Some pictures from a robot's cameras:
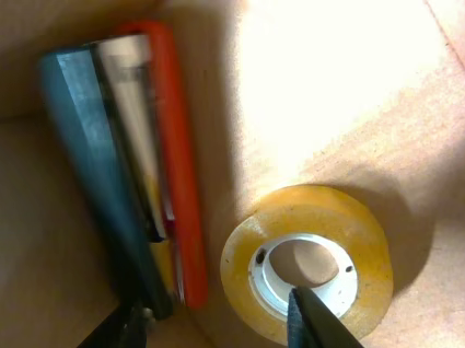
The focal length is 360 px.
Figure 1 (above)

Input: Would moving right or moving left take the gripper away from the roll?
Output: Left
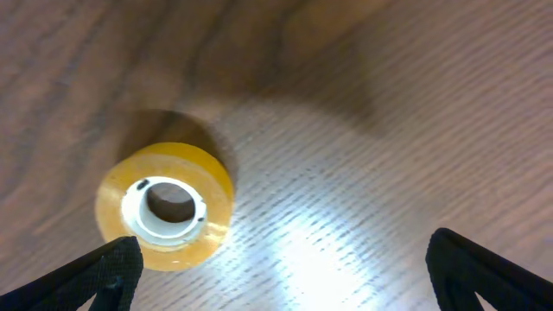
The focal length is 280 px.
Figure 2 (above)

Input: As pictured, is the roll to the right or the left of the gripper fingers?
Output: Left
